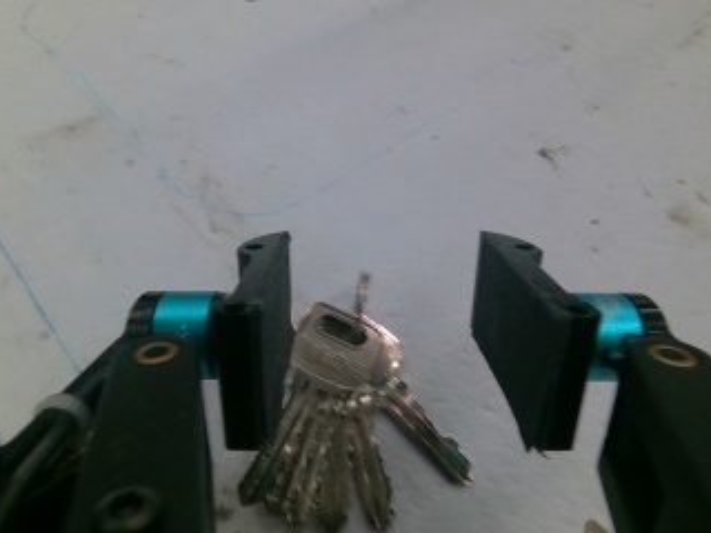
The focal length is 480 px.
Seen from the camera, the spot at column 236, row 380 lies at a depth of 7.8 centimetres.
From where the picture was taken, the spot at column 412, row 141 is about 18.4 centimetres away.
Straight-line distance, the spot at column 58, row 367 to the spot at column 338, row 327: 7.5 centimetres.
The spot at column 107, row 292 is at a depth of 13.9 centimetres.
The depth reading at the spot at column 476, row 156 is 18.3 centimetres.
